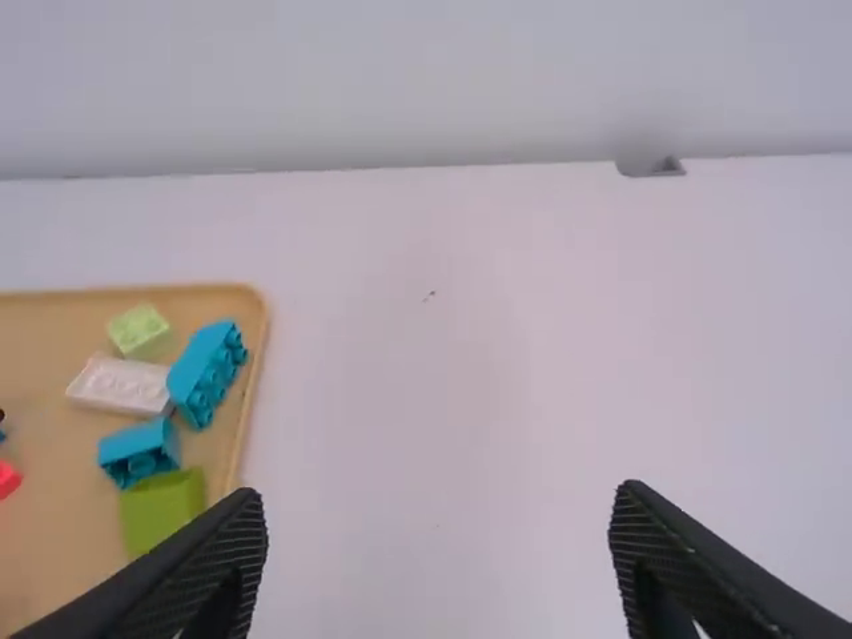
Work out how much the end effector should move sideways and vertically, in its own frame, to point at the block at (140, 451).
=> 154mm to the left; 104mm down
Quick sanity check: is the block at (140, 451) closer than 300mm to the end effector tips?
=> yes
